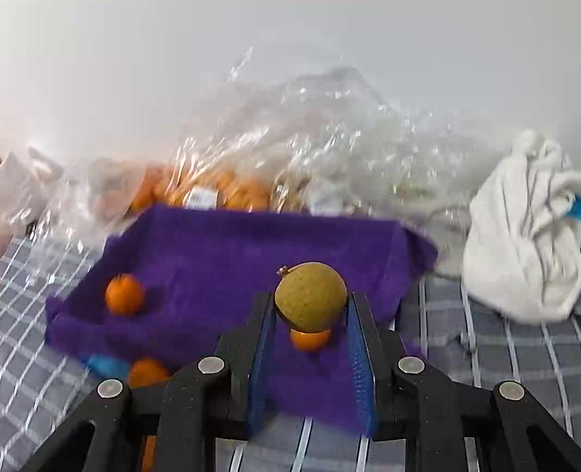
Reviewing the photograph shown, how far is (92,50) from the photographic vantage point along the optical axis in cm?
44.8

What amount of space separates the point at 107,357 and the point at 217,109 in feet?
1.189

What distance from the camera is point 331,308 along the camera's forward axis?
117mm

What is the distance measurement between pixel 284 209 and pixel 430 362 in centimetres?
24.7

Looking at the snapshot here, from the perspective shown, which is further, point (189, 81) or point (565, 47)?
point (189, 81)

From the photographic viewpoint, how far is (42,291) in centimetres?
36.1

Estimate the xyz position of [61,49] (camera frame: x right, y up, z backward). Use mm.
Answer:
(-449, 345, -455)

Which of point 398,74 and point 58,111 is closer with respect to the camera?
point 398,74

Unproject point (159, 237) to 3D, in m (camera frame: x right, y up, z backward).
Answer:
(-0.171, -0.003, -0.414)

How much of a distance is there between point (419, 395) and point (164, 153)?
57.2 cm

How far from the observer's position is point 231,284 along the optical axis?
0.348 m

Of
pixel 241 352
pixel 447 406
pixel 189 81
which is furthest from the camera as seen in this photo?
pixel 189 81

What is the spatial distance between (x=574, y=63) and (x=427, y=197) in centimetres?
30.9

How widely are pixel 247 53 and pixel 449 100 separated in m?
0.286

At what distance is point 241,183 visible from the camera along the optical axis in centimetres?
46.5

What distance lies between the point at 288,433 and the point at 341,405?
4.8 cm

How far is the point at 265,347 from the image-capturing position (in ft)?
0.300

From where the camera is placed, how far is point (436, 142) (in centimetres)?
38.9

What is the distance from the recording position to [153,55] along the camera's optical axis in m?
0.438

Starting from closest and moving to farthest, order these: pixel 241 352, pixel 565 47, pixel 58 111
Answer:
1. pixel 241 352
2. pixel 565 47
3. pixel 58 111

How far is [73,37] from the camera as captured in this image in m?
0.436

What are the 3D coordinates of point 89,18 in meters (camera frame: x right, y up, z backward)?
(-0.356, 0.365, -0.410)
